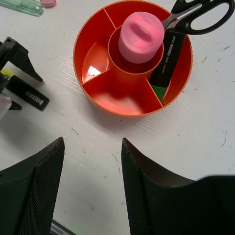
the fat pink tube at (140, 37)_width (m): 0.041
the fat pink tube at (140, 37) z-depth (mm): 177
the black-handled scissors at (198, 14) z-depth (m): 0.216
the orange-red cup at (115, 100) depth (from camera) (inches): 11.9
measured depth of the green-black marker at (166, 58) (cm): 23.9
